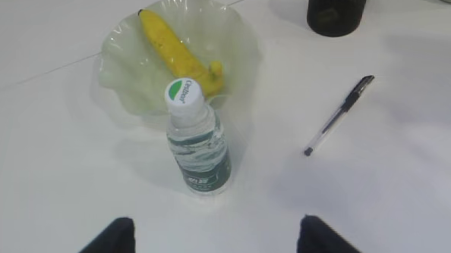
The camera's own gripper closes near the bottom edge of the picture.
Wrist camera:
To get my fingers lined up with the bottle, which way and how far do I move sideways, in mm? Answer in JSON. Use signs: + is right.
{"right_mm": -14}
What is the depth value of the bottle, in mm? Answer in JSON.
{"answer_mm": 355}
